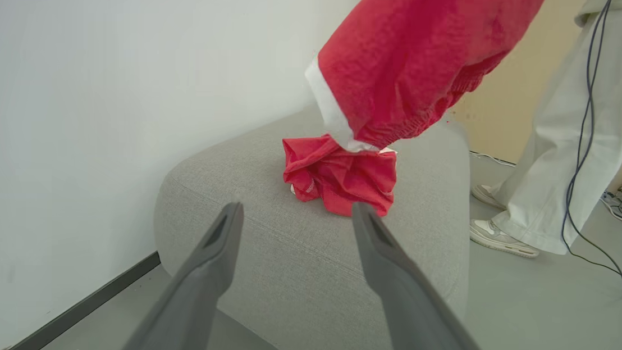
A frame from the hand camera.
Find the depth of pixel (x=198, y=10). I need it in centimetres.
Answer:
52.2 centimetres
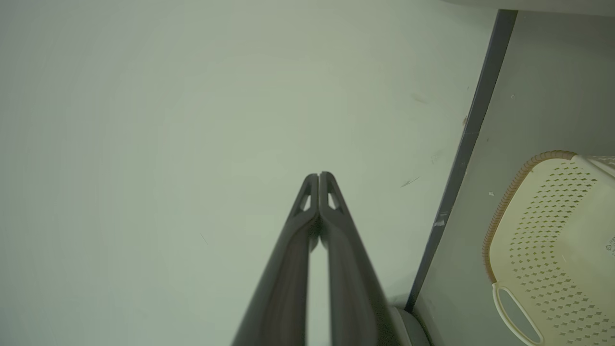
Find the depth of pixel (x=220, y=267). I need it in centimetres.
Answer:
74.1 centimetres
